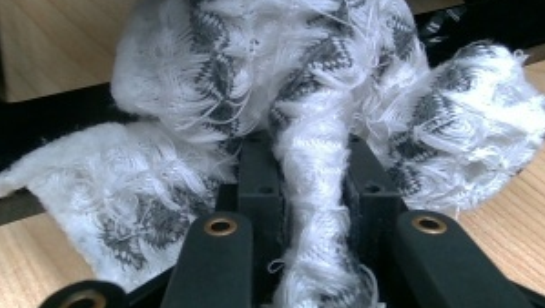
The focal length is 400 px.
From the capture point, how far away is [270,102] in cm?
8.5

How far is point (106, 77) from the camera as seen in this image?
0.128m

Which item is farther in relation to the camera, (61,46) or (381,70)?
(61,46)

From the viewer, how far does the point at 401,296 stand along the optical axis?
0.069 metres

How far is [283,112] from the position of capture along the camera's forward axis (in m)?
0.082

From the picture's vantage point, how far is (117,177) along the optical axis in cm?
8.4

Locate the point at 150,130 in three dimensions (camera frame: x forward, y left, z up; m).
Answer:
(0.088, 0.027, 0.005)

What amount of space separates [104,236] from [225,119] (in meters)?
0.034

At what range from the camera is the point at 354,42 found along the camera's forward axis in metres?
0.083

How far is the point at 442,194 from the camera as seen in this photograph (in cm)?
9.1

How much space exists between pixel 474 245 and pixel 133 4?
0.139m

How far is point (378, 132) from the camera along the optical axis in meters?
0.095

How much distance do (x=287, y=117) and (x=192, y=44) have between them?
0.025 m

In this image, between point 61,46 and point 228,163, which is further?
point 61,46

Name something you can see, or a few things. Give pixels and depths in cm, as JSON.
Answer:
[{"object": "white rag", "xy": [310, 99], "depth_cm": 8.2}]

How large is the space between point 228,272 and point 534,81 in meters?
0.154

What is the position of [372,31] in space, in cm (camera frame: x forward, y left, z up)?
(8.7, -2.2, 2.7)
